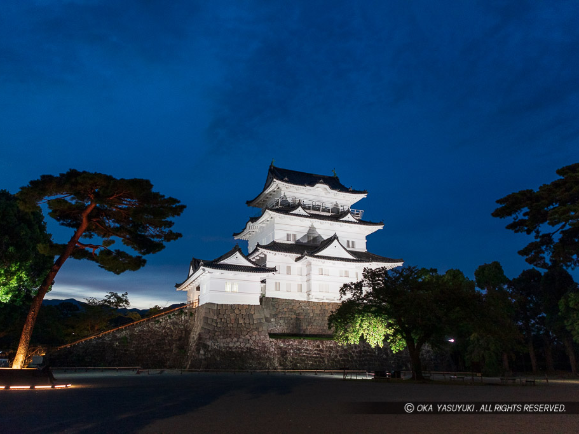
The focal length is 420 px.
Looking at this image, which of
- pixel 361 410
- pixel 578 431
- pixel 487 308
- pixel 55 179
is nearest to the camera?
pixel 578 431

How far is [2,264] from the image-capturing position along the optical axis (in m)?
26.5

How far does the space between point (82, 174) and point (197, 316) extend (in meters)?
17.7

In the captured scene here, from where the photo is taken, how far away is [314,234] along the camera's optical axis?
40.4 meters

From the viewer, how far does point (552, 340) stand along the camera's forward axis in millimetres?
39571

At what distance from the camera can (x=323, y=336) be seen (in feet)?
110

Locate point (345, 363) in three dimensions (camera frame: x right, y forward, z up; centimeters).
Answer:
(436, 3288, -1149)

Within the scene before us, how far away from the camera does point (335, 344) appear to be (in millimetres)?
33447

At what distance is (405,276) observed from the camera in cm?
2351

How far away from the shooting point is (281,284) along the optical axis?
3587 cm

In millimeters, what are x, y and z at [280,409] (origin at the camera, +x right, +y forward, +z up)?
(-224, 10333, -4759)

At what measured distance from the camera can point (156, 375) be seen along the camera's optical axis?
75.7ft

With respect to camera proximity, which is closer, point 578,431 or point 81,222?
point 578,431

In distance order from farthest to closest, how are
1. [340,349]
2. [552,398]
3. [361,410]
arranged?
[340,349] > [552,398] > [361,410]

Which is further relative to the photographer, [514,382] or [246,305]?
[246,305]

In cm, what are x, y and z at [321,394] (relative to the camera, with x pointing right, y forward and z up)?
(108, 1413, -597)

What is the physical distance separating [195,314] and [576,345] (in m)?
33.3

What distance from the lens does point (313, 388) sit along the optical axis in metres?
16.3

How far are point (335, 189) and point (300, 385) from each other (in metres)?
27.4

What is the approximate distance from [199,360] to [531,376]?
26945mm

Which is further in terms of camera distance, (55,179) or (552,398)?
(55,179)

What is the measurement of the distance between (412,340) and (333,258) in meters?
13.6

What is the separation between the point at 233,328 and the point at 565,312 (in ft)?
81.1
